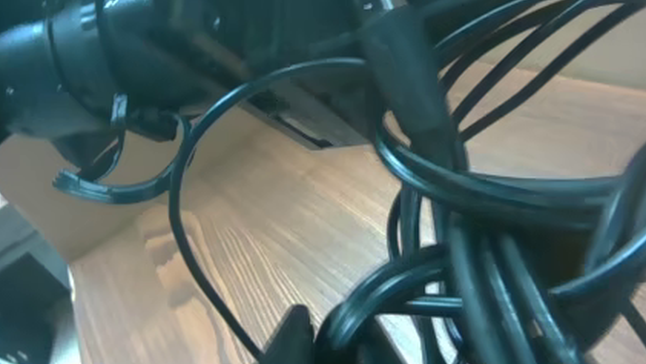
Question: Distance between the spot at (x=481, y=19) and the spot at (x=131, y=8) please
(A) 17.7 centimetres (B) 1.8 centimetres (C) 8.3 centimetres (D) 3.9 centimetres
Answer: C

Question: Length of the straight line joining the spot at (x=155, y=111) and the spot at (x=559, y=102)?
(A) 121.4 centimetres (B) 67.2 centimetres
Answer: B

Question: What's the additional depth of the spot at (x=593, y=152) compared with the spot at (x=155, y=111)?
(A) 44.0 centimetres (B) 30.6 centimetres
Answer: A

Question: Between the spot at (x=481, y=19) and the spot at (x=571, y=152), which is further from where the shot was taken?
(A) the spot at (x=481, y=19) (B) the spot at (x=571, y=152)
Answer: B

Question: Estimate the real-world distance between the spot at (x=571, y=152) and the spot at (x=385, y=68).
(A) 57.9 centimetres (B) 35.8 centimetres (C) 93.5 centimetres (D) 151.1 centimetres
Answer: A

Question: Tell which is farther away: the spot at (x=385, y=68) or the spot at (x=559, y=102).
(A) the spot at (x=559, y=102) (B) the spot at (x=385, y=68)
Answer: A

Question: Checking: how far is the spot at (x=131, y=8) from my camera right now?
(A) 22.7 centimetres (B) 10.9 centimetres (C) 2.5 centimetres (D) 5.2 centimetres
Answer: B

